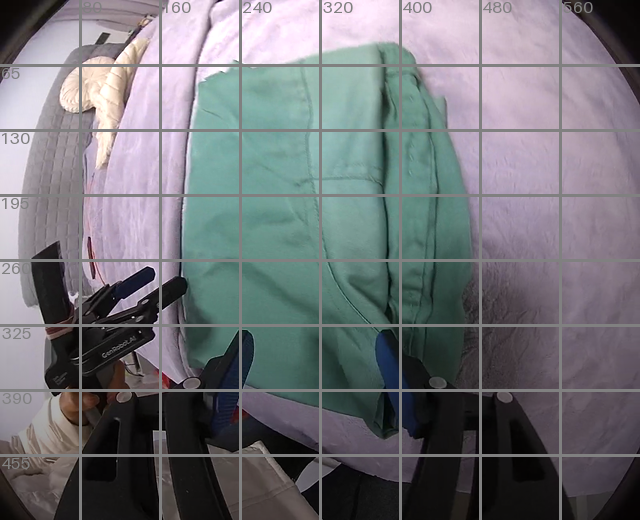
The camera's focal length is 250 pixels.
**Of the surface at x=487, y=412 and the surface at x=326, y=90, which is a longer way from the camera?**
surface at x=326, y=90

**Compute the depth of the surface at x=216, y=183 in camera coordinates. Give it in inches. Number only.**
7.8

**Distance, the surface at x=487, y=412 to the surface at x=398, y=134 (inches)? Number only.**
5.5

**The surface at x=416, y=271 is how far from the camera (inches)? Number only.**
4.9

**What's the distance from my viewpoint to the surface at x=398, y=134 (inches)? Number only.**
4.7

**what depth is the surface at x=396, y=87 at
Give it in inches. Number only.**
4.5

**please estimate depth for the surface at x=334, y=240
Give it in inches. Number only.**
5.4

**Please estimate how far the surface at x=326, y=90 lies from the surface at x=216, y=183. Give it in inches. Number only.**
4.8

